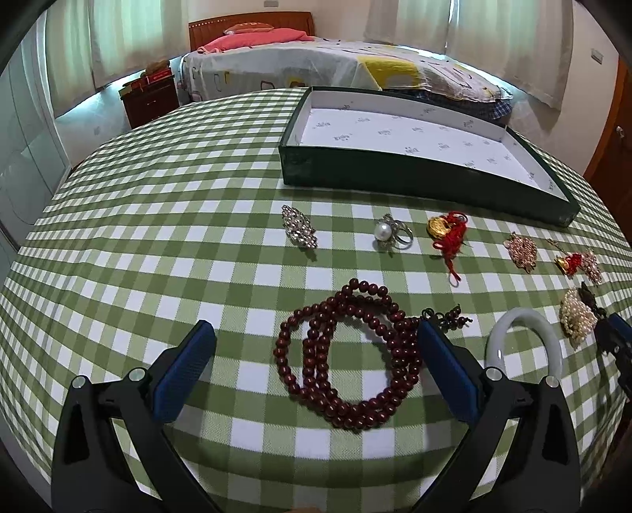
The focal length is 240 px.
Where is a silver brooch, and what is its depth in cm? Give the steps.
Position in the image: (297, 225)
Endpoints: (286, 234), (309, 221)
Size in pixels = √((309 − 286)² + (234 − 221)²) = 26 px
Actual size ≈ 1.7 cm
Distance = focal length × actual size / size in pixels = 240 × 1.7 / 26 = 15.7 cm
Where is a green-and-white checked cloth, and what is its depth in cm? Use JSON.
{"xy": [165, 234], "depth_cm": 15.6}
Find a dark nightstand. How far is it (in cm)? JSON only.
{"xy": [154, 100], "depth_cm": 131.0}
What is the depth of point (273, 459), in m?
0.076
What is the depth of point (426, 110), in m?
0.291
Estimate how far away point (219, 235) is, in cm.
15.5
